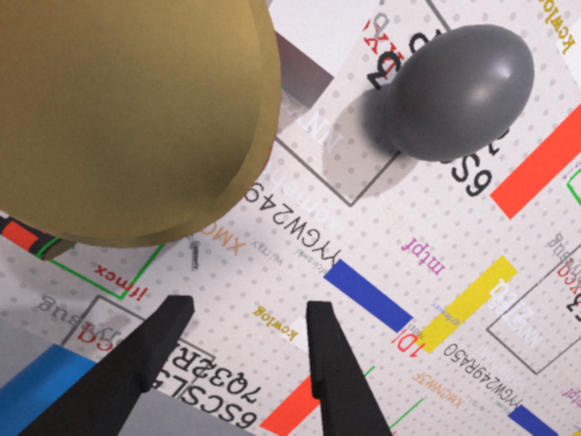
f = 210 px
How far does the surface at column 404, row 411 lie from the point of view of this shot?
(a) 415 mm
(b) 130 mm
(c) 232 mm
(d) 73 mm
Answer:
(c) 232 mm
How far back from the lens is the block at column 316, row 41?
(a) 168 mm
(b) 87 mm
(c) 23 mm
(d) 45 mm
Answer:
(b) 87 mm
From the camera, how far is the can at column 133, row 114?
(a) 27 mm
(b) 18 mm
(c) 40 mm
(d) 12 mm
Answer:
(c) 40 mm
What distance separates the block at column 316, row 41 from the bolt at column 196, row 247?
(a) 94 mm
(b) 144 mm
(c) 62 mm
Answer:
(b) 144 mm
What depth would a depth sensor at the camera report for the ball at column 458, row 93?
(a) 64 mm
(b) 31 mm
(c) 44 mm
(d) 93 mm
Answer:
(d) 93 mm
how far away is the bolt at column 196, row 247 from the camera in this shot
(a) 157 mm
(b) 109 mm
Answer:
(a) 157 mm
